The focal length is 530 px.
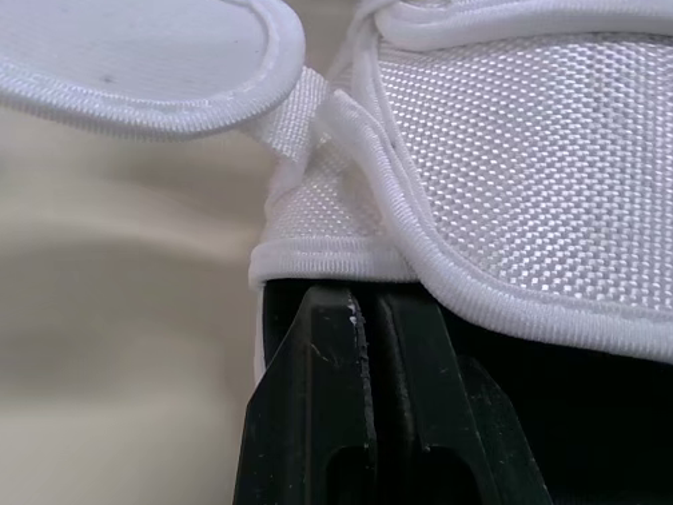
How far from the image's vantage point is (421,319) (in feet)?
0.224

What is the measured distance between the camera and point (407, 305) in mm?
71

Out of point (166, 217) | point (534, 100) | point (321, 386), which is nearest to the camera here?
point (321, 386)

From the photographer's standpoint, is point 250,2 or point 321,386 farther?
point 250,2

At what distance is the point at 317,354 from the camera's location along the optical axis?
0.209 feet

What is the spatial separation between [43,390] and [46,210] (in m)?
0.057

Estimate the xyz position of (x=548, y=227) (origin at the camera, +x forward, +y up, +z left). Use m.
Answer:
(0.073, 0.003, -0.029)

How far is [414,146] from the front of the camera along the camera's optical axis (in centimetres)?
8.1

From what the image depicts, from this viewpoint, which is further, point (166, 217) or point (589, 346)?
point (166, 217)

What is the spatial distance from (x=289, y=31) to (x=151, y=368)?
7.8 centimetres

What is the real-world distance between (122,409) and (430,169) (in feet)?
0.274

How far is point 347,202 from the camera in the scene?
0.084 meters

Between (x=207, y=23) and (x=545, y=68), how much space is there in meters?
0.058

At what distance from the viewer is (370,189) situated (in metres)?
0.081

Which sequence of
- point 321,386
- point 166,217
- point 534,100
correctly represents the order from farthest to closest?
point 166,217
point 534,100
point 321,386

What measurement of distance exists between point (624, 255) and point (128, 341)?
0.103 m

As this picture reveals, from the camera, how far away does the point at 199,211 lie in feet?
0.485

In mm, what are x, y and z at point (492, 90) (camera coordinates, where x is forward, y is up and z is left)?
(83, 25, -24)

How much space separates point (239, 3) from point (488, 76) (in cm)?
4.7

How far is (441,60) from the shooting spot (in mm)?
88

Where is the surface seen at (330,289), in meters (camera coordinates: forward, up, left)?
(0.079, -0.005, 0.001)

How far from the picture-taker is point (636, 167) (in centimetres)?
7.6

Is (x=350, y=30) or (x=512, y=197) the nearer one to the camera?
(x=512, y=197)
